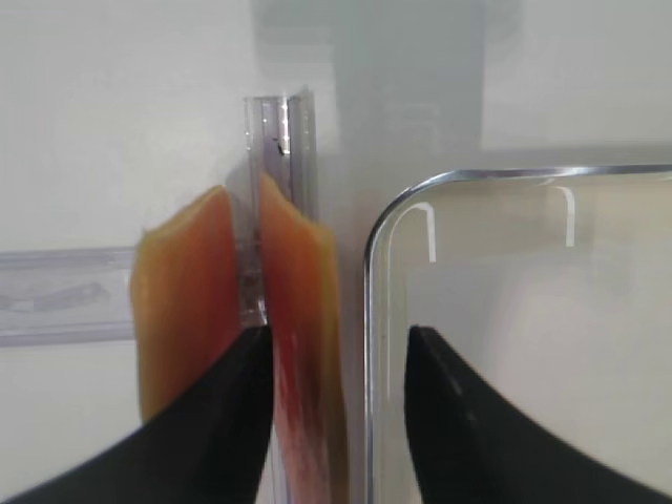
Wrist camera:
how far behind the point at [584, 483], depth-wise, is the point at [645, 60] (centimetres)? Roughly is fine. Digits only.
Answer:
11
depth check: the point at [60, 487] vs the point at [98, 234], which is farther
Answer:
point at [98, 234]
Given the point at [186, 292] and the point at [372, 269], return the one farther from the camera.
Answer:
point at [372, 269]
